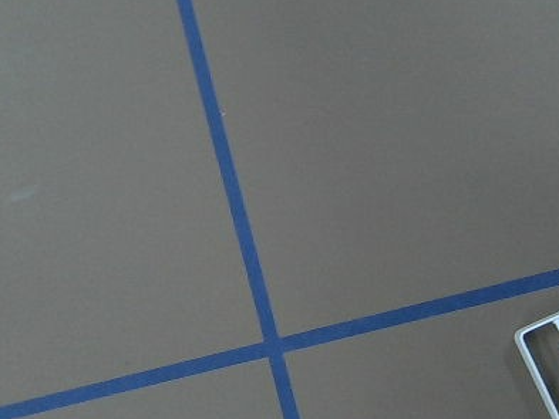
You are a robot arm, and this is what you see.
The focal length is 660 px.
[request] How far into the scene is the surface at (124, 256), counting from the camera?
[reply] 44.6 cm
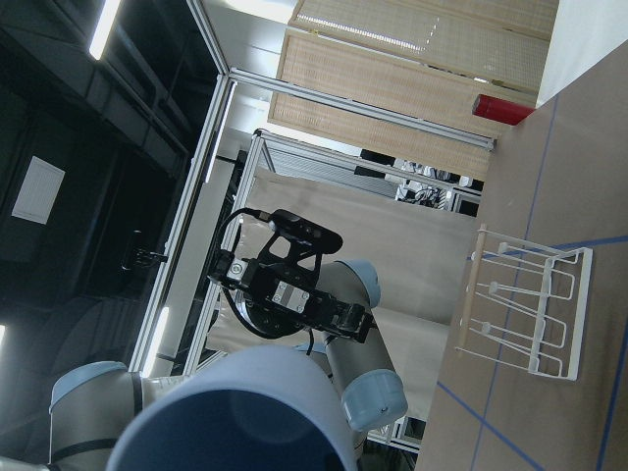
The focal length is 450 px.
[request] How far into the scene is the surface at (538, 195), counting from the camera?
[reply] 105.2 cm
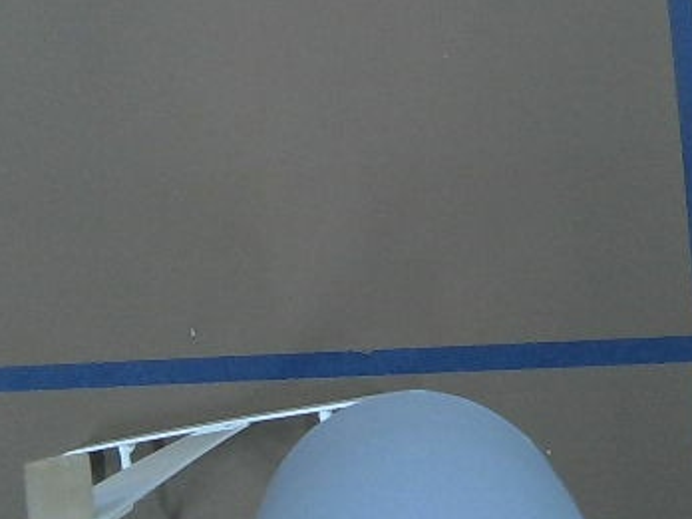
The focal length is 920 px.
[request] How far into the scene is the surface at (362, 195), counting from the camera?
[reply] 37.2 cm
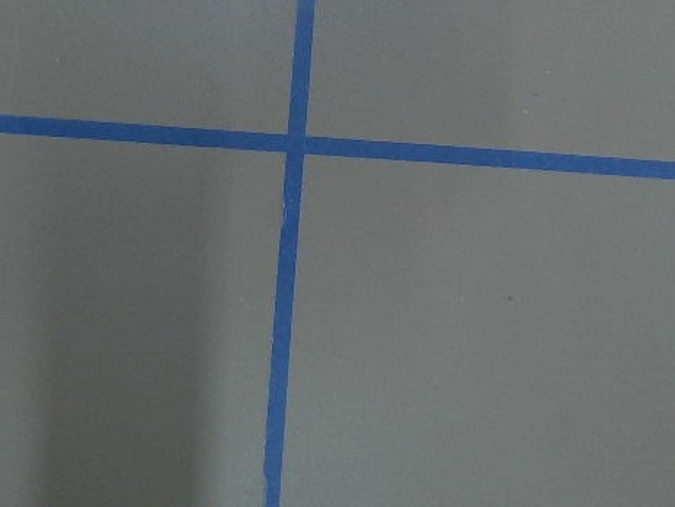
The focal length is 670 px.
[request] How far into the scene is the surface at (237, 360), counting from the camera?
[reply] 37.4 cm
